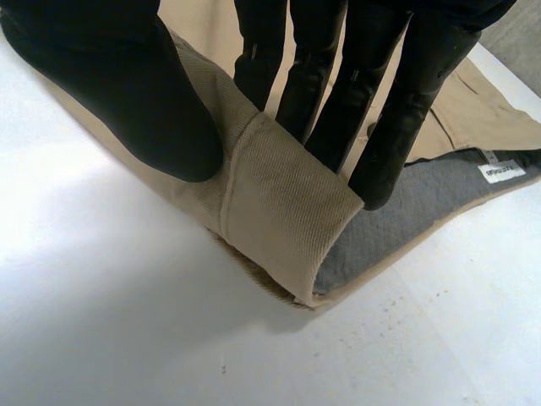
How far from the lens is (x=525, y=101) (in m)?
0.497

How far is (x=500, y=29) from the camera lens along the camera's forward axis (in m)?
0.556

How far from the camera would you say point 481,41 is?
0.579 metres

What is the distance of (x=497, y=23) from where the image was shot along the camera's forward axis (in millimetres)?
558
